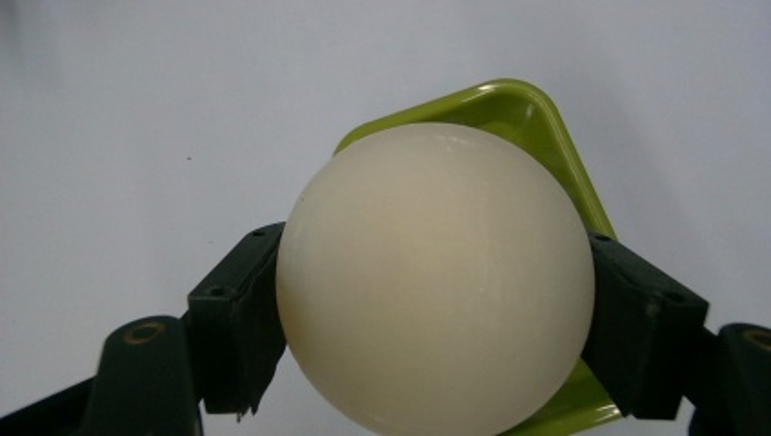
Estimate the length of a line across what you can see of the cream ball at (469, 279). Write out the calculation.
Real size ≈ 6.1 cm
Edge pixels: (277, 279), (593, 279)
Size in the image = 593 − 277 = 316 px
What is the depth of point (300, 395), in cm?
17.4
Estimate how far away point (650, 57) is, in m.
0.190
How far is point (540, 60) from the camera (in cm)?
19.5
